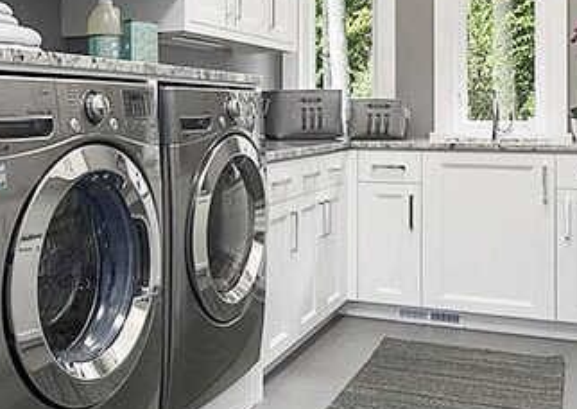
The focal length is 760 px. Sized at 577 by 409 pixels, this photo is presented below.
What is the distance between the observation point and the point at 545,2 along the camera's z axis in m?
4.02

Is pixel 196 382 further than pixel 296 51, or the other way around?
pixel 296 51

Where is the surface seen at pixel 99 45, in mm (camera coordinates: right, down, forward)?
(-648, -548, 2599)

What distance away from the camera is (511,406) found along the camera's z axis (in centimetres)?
276

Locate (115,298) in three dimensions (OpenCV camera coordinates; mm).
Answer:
(-427, 231, 1906)

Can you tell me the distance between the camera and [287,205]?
3062mm

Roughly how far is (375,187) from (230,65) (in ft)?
3.55

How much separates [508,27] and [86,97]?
309 cm

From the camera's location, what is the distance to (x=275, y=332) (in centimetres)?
300

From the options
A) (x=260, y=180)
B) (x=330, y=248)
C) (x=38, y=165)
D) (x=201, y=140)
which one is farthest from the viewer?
(x=330, y=248)

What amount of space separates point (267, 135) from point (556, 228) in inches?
60.0

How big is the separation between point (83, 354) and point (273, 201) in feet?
4.12

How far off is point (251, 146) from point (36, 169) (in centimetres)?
110

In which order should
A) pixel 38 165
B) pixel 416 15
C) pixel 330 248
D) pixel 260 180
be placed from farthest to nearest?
pixel 416 15 > pixel 330 248 > pixel 260 180 > pixel 38 165

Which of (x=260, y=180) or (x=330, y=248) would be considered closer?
(x=260, y=180)

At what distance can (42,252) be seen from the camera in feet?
5.19

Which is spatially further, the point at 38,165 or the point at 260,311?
the point at 260,311

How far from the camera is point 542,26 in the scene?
4046 mm

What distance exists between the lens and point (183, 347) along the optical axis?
2179 millimetres

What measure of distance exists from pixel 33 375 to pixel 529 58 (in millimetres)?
3362

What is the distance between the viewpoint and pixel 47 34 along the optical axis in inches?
114

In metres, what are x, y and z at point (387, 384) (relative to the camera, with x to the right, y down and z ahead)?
(0.39, 0.70, 2.99)

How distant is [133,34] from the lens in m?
2.74
